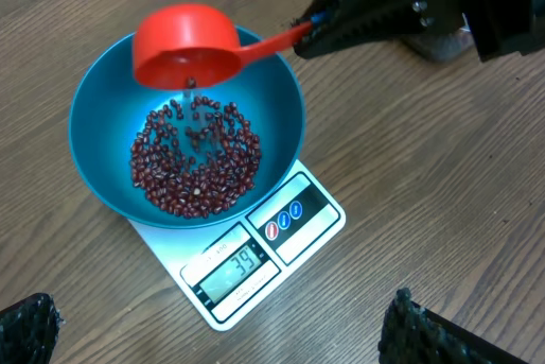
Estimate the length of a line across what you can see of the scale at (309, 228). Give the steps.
True span ≈ 15.3 cm
Edges: (173, 280), (310, 173)
Span in pixels = √((310 - 173)² + (280 - 173)²) = 174 px
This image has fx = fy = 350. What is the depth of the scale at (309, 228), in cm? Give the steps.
Depth = focal length · true span / span in pixels = 350 · 15.3 / 174 = 30.8 cm
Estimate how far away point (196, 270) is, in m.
0.290
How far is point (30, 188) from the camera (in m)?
0.338
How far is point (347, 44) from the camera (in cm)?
18.5
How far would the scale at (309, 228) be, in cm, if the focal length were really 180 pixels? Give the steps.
Depth = focal length · true span / span in pixels = 180 · 15.3 / 174 = 15.8 cm
